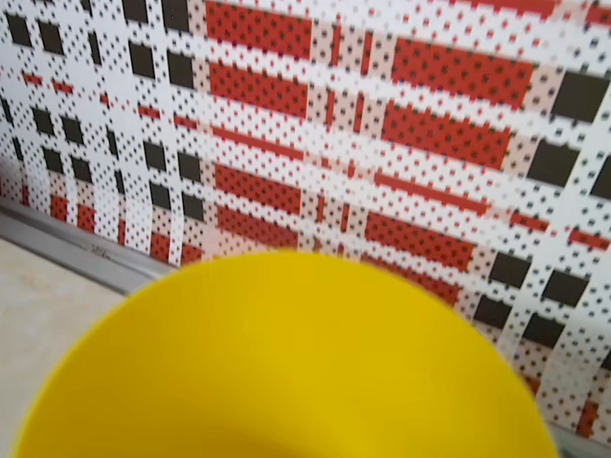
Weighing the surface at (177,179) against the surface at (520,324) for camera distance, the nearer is the surface at (520,324).
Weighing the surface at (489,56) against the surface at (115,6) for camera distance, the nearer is the surface at (489,56).
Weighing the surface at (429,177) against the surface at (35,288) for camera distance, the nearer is the surface at (429,177).
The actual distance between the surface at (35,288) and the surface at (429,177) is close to 10.8 inches.
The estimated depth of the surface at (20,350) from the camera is 11.3 inches.
